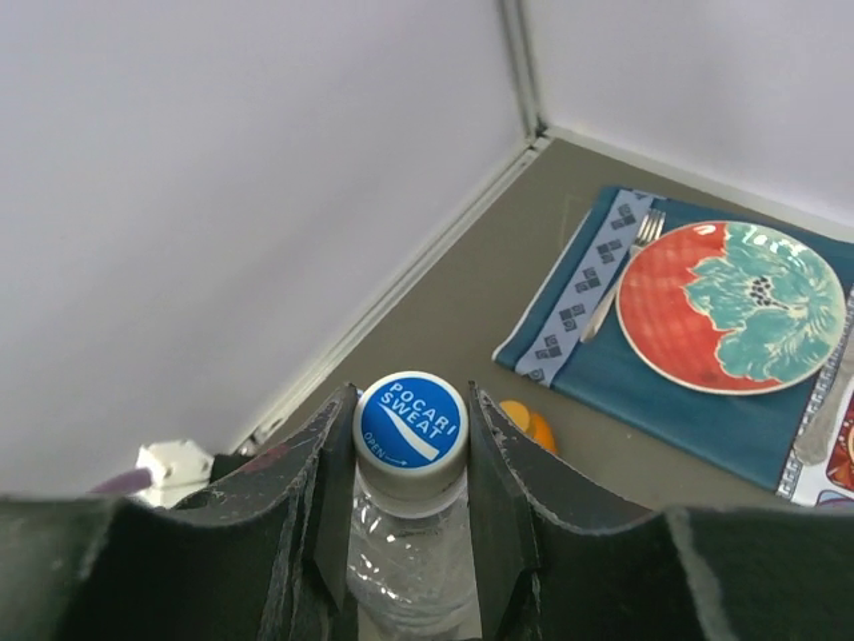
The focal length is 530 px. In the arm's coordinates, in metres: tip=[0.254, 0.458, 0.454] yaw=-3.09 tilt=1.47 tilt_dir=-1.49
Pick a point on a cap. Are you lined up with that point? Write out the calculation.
Cap: pixel (392, 407)
Going straight down, the gripper lands at: (557, 591)
Gap right in the image ≈ 0.003 m
Gap up in the image ≈ -0.015 m (measured parallel to the ground, though from here the point appears above the landing spot)
Image right, in the arm's axes = (cos(yaw), sin(yaw)) = (cos(-3.09), sin(-3.09)) = (-0.999, -0.052)
Image up, in the arm's axes = (-sin(yaw), cos(yaw)) = (0.052, -0.999)
Move = gap right × image right + gap up × image up = 0.003 × (-0.999, -0.052) + (-0.015) × (0.052, -0.999) = (-0.004, 0.015) m
New position = tip + move = (0.254, 0.458) + (-0.004, 0.015) = (0.250, 0.473) m
Length of the move = √((-0.004)² + 0.015²) = 0.016 m
Lined up (within 0.02 m)? 0.016 < 0.02, so yes
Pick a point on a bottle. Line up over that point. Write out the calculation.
Bottle: pixel (404, 504)
Going straight down, the gripper lands at: (557, 591)
Gap right in the image ≈ 0.003 m
Gap up in the image ≈ -0.035 m (measured parallel to the ground, though from here the point appears above the landing spot)
Image right, in the arm's axes = (cos(yaw), sin(yaw)) = (cos(-3.09), sin(-3.09)) = (-0.999, -0.052)
Image up, in the arm's axes = (-sin(yaw), cos(yaw)) = (0.052, -0.999)
Move = gap right × image right + gap up × image up = 0.003 × (-0.999, -0.052) + (-0.035) × (0.052, -0.999) = (-0.005, 0.035) m
New position = tip + move = (0.254, 0.458) + (-0.005, 0.035) = (0.249, 0.493) m
Length of the move = √((-0.005)² + 0.035²) = 0.035 m
Lined up before the move (within 0.02 m)? 0.035 ≥ 0.02, so no
